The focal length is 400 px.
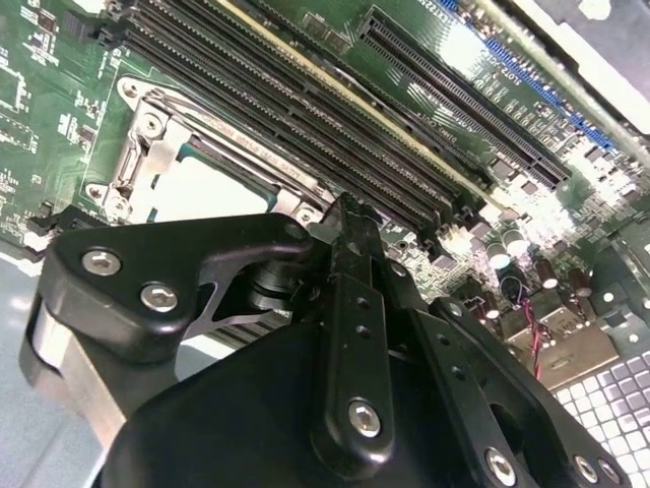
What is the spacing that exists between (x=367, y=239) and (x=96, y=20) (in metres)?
0.108

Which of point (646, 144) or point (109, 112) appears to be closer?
point (646, 144)

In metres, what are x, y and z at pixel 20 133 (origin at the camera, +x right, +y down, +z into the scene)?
(-0.126, -0.045, 0.166)

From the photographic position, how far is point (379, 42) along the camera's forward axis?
0.121 m

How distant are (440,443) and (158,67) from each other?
143mm

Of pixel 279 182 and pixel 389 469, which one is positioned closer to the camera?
pixel 389 469

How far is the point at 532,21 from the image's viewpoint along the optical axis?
0.063 m

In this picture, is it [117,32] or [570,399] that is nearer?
[117,32]

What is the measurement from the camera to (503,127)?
0.436 feet

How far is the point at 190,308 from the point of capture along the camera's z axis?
0.234ft

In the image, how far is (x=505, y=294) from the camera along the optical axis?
176 millimetres

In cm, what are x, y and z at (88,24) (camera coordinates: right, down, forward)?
(-7.0, -6.5, 12.0)

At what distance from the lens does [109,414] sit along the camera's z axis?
0.205ft

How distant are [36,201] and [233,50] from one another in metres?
0.126

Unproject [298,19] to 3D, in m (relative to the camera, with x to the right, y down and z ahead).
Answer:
(-0.008, -0.071, 0.128)

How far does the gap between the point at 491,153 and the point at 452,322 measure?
2.86 inches

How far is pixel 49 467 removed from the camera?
16.2cm

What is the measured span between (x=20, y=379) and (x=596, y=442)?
0.212m

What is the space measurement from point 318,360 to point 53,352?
48mm

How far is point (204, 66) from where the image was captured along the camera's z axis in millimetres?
138

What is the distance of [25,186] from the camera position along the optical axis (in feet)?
0.600

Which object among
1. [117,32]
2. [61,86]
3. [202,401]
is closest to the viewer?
[202,401]

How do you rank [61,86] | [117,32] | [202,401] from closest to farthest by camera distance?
1. [202,401]
2. [117,32]
3. [61,86]
